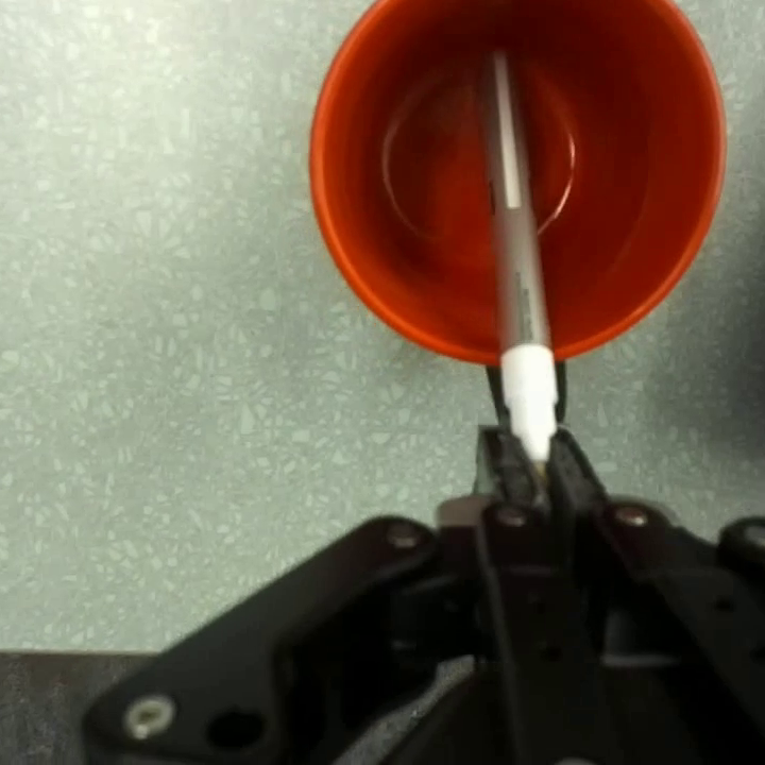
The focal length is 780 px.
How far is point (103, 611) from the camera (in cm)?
29.8
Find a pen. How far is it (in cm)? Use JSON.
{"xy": [525, 333], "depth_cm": 17.6}
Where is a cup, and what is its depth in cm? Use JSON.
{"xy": [618, 91], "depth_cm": 19.1}
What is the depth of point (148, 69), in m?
0.243
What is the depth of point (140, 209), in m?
0.256
